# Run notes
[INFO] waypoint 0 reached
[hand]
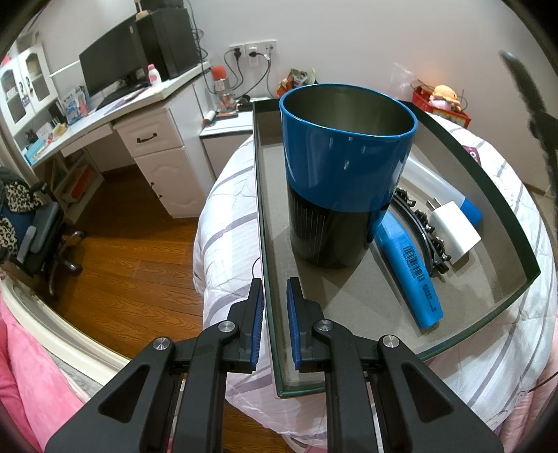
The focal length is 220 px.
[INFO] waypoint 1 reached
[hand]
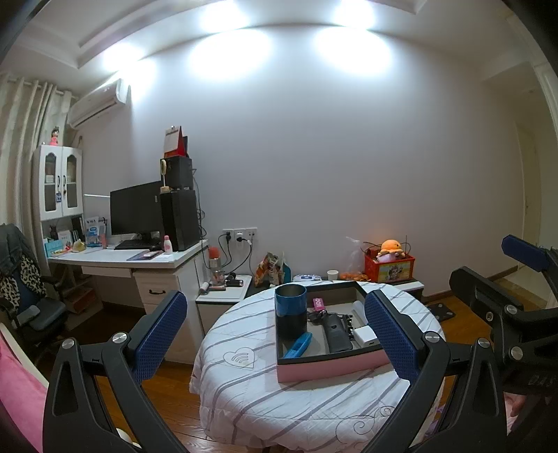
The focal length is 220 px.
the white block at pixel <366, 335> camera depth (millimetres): 363
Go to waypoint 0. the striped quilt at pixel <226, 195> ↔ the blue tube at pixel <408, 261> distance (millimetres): 178
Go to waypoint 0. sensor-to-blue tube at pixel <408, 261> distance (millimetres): 134
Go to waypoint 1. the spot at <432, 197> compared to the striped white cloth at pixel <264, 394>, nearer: striped white cloth at pixel <264, 394>
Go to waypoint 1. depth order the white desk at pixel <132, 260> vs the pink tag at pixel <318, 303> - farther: white desk
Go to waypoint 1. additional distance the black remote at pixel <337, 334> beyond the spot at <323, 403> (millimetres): 152
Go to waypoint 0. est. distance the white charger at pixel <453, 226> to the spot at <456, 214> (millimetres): 18
